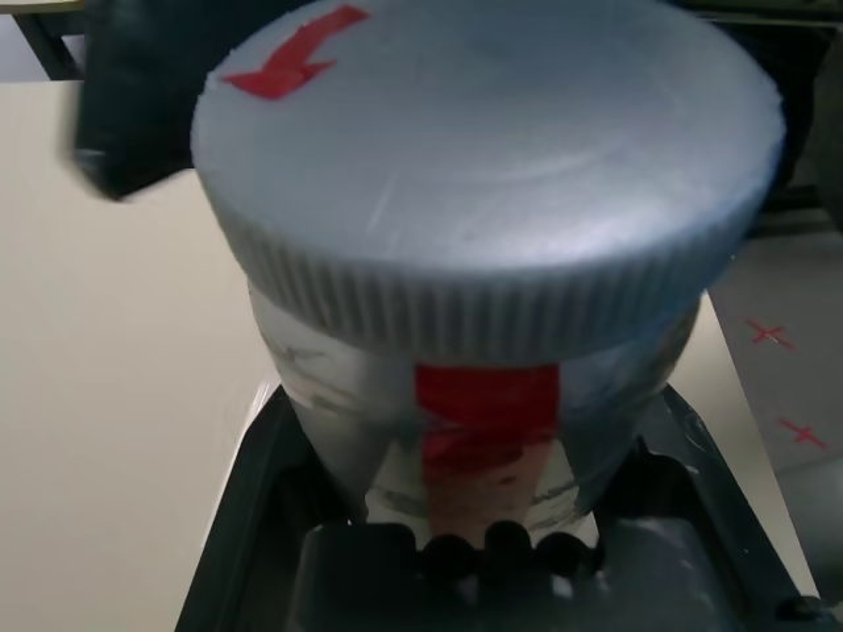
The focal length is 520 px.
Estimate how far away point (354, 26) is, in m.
0.06
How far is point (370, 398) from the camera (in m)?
0.06
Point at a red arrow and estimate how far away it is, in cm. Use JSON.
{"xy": [287, 69], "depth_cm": 6.0}
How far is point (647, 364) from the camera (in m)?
0.06
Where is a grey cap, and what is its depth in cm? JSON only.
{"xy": [510, 181], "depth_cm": 4.8}
